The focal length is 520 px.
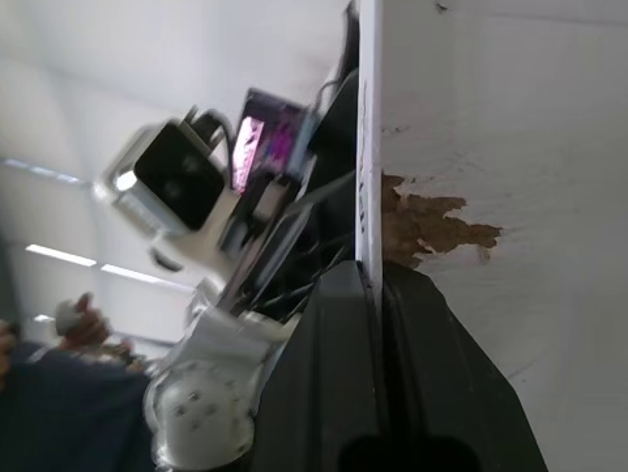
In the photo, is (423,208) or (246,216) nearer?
(423,208)

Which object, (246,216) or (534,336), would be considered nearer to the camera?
(534,336)

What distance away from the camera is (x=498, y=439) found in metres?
0.060

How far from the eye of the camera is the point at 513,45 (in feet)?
0.397

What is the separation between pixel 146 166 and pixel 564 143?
16.1 cm

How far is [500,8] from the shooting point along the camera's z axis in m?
0.123

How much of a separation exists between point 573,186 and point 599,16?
0.154 feet

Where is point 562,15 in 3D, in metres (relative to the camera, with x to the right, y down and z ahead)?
(0.061, -0.055, 0.125)

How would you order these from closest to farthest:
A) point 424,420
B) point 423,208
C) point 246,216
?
point 424,420
point 423,208
point 246,216

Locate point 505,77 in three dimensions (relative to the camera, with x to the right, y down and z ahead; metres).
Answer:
(0.045, -0.037, 0.119)

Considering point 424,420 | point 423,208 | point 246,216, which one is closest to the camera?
point 424,420

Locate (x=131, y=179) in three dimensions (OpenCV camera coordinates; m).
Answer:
(-0.076, -0.023, 0.214)

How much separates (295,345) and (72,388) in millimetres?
1006

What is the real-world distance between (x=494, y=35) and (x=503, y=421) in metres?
0.093

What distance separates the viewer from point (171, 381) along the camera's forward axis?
286 mm

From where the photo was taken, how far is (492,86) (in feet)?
0.387

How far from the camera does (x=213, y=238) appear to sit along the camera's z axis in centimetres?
23.2

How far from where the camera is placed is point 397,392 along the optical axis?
6.7cm

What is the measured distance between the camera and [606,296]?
114mm

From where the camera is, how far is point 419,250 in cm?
11.0

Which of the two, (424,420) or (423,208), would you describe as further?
(423,208)

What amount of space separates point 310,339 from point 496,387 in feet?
0.083

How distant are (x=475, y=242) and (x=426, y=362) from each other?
0.052 meters
